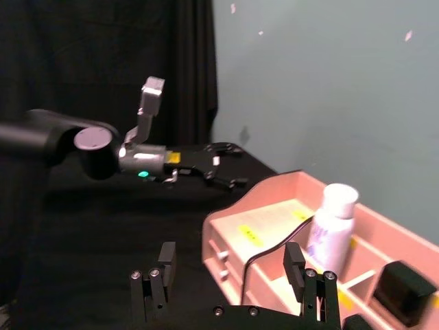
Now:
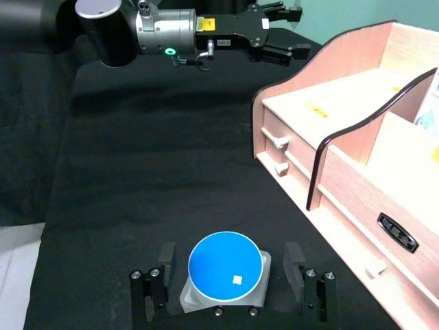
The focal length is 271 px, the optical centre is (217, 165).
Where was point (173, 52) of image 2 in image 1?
[145, 175]
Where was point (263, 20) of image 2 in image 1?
[215, 158]
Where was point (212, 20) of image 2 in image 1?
[178, 154]
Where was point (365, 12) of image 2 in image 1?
[290, 147]
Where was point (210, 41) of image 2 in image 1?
[175, 170]
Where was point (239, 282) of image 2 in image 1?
out of view
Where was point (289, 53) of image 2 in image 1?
[232, 185]
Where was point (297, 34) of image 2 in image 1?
[244, 151]
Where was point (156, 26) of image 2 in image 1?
[135, 157]
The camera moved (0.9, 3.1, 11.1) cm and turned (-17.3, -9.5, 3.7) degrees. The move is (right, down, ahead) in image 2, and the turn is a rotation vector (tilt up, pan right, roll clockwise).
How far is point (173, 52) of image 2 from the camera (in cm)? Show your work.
Match in image 1: (145, 175)
Lens distortion: small
Without the rotation = (145, 175) rotated by (17.3, 9.5, -3.7) degrees = (188, 96)
Parallax in y = 96 − 52 = 44 px
Pixels from centre = 96 − 165 = -69 px
Depth = (focal length × move down − pixels from centre × move ahead) ÷ parallax = (271 × 3.1 − (-69) × 11.1) ÷ 44 = (840.1 − (-765.9)) ÷ 44 = 1606 ÷ 44 = 36.5 cm
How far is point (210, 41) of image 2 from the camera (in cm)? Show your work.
Match in image 1: (175, 170)
Lens distortion: small
Without the rotation = (175, 170) rotated by (17.3, 9.5, -3.7) degrees = (218, 88)
Parallax in y = 88 − 41 = 47 px
Pixels from centre = 88 − 165 = -77 px
Depth = (focal length × move down − pixels from centre × move ahead) ÷ parallax = (271 × 3.1 − (-77) × 11.1) ÷ 47 = (840.1 − (-854.7)) ÷ 47 = 1694.8 ÷ 47 = 36.1 cm
